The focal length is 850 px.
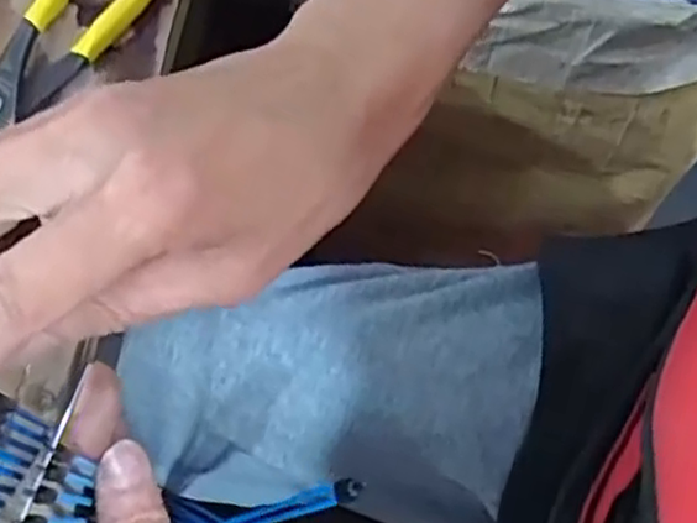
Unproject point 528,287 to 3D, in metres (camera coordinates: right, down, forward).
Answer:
(0.102, 0.015, 0.480)

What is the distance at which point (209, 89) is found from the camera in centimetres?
23.4

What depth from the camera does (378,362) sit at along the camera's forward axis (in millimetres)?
441

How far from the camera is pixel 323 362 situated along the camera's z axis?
0.44 metres

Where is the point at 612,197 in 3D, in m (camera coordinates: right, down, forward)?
(0.207, -0.050, 0.659)

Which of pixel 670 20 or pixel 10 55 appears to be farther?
pixel 670 20

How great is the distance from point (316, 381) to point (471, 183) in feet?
1.04

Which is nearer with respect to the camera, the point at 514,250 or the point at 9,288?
the point at 9,288

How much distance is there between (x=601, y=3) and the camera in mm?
458

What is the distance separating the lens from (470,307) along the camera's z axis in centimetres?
46.8

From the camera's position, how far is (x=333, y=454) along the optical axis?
450 mm

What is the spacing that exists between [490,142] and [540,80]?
146 mm

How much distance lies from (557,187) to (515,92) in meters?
0.15

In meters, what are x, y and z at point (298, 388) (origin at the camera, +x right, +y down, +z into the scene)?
(-0.025, 0.064, 0.437)

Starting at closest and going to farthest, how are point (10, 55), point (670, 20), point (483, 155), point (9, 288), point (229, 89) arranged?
point (9, 288) → point (229, 89) → point (10, 55) → point (670, 20) → point (483, 155)

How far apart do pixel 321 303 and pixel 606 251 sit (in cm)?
17.9

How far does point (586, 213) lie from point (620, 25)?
0.771 feet

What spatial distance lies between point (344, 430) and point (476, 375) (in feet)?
0.24

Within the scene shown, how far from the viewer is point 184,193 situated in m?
0.21

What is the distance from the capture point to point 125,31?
0.42 metres

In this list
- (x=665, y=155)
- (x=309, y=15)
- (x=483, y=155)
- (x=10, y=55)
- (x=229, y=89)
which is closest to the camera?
(x=229, y=89)

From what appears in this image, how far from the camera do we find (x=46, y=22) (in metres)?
0.42
